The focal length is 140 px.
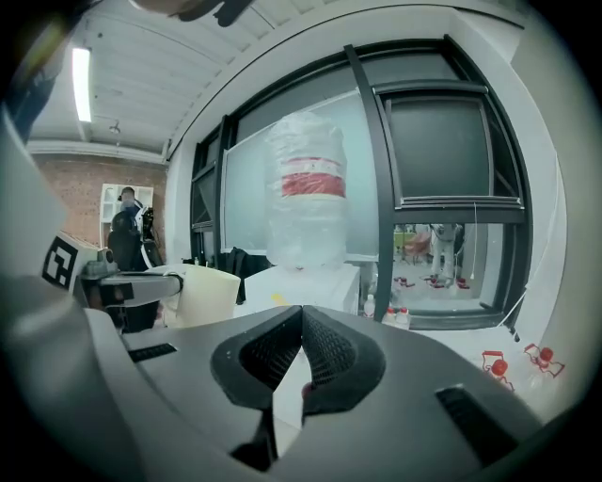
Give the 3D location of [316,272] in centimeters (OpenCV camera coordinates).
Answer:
(4.2, 10.2, 39.2)

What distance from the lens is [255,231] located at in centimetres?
131.4

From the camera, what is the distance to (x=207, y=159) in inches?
79.04

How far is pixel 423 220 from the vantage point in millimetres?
592

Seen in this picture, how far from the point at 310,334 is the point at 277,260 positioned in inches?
11.48

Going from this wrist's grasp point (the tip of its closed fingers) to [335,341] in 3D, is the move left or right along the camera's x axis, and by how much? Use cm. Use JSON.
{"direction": "right", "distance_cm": 2.6}

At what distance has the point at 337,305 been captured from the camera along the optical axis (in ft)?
0.893

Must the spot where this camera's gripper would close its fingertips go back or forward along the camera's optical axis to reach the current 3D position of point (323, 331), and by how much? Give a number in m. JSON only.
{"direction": "back", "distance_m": 0.029}

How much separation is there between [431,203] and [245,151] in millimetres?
1683

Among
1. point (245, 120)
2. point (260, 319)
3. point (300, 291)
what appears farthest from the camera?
point (245, 120)

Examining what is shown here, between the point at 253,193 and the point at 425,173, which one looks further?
the point at 253,193

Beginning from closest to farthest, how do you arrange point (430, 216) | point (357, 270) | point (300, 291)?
point (300, 291)
point (357, 270)
point (430, 216)

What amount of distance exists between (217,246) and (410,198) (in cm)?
186.3

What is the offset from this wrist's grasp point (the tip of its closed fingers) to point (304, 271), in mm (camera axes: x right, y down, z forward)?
(15, 44, 280)

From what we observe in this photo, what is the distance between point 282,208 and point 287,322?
11.75 inches

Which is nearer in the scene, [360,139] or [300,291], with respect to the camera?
[300,291]

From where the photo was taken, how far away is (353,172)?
813 mm

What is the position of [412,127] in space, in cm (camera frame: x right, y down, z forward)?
(69.4, -68.2, 62.0)

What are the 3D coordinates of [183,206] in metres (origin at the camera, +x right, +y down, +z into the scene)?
(-1.945, -0.495, 1.934)

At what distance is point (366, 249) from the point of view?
81.5cm

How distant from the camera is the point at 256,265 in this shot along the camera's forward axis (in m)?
1.303

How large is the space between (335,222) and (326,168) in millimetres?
143

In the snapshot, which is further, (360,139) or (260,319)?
(360,139)

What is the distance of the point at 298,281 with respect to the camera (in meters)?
0.357

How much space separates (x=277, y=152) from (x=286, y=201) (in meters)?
0.143

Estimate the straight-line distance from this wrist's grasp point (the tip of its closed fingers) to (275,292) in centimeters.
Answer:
26.1

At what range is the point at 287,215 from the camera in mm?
348
